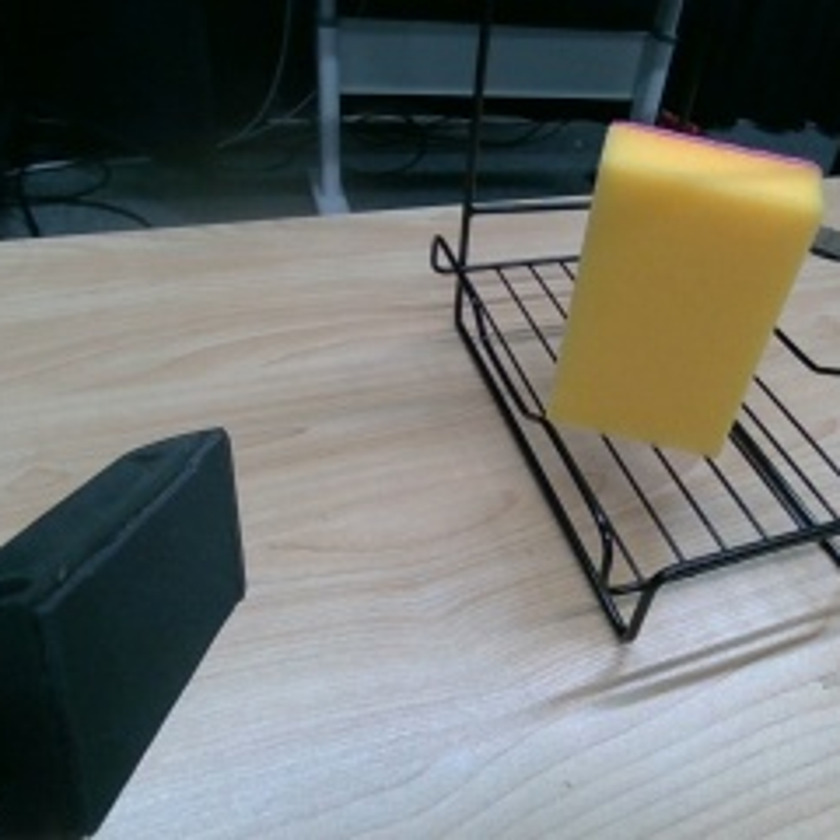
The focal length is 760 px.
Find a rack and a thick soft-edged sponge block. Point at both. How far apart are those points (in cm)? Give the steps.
Rack: pixel (666, 516), depth ~ 32.1 cm
Thick soft-edged sponge block: pixel (705, 218), depth ~ 23.3 cm
Difference across the image ~ 10.2 cm
Depth difference = 32.1 - 23.3 = 8.8 cm
Total distance = sqrt(difference across the image**2 + depth difference**2) = sqrt(10.2**2 + 8.8**2) = 13.5 cm
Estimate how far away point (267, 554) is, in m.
0.281
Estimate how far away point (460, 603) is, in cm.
27.7
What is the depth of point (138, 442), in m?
0.311
